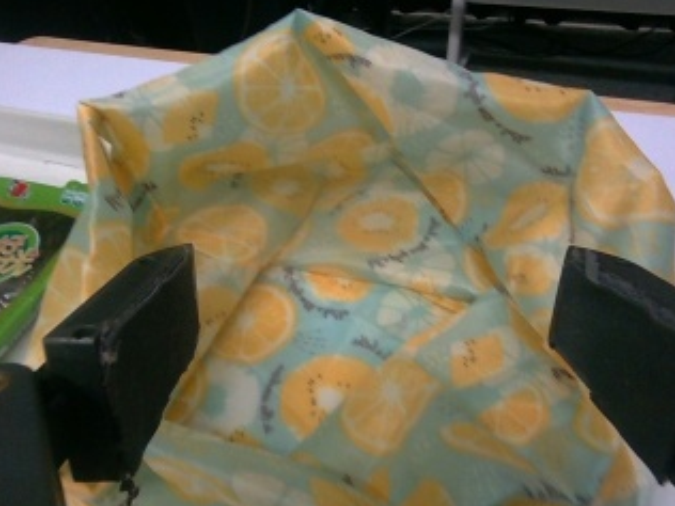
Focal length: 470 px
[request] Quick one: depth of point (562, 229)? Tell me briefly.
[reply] Roughly 8.3 inches.
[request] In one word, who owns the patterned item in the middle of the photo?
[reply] Unknown
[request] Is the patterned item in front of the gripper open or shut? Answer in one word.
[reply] Open
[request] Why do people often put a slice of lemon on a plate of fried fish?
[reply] Squeezing the lemon over the fish adds a fresh, sour taste that balances the oil.
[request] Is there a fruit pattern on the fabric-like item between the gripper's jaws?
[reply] Yes, it is printed with fruit.
